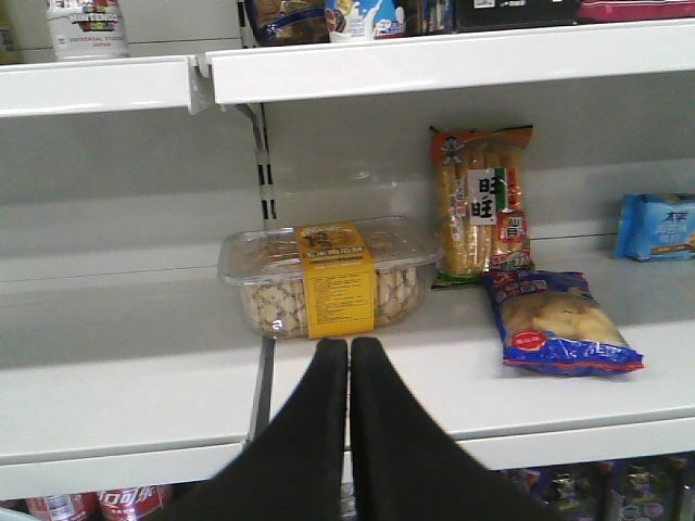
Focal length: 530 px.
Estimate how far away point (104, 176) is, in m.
0.713
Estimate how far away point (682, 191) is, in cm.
77.1
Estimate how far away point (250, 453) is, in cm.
7.3
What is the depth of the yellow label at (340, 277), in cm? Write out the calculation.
Physical span ≈ 7.2 cm
Edge pixels: (304, 283), (374, 273)
Span in the image = sqrt((374 - 304)^2 + (283 - 273)^2) = 71 px
Depth = focal length * physical span / span in the image = 530 * 7.2 / 71 = 53.7 cm
